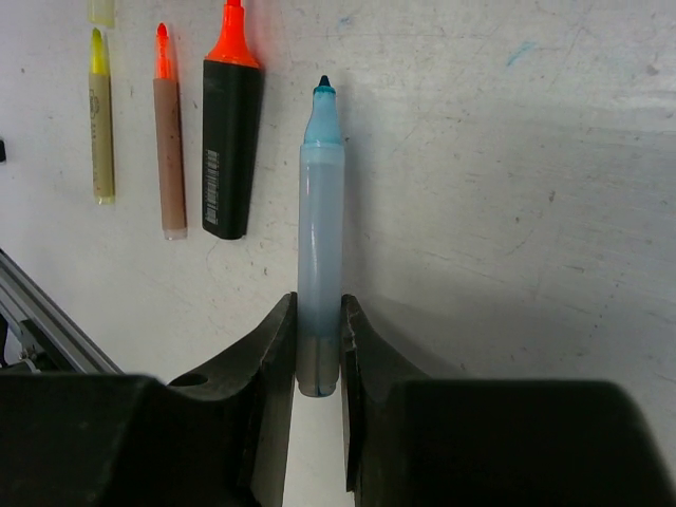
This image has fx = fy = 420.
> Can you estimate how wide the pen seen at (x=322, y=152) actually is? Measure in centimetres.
1.4 cm
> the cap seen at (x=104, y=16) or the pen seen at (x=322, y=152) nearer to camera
the pen
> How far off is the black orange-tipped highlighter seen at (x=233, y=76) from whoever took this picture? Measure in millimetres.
160 mm
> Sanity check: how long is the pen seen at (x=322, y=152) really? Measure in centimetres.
10.4 cm
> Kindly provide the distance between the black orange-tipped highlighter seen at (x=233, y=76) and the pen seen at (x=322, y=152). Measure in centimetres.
6.2 cm
